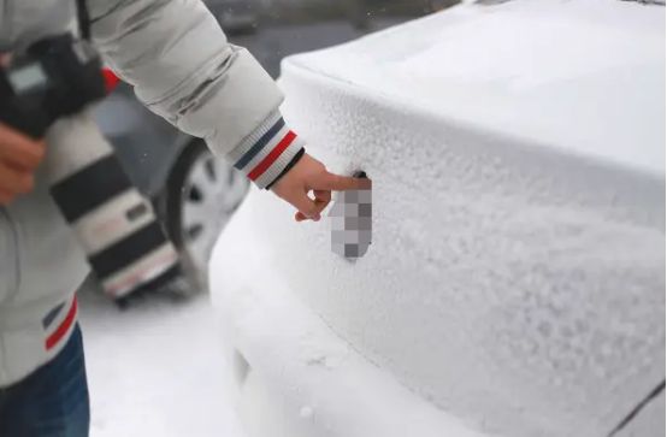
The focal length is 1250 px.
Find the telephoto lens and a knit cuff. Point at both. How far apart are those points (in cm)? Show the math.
Telephoto lens: pixel (106, 210), depth ~ 137.4 cm
Knit cuff: pixel (266, 151), depth ~ 159.6 cm
Gap across the image ~ 18.1 cm
Depth gap = 159.6 - 137.4 = 22.2 cm
Distance = sqrt(gap across the image**2 + depth gap**2) = sqrt(18.1**2 + 22.2**2) = 28.6 cm
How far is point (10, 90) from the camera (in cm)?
131.6
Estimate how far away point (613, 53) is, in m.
1.578
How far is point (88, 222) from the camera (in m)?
1.370
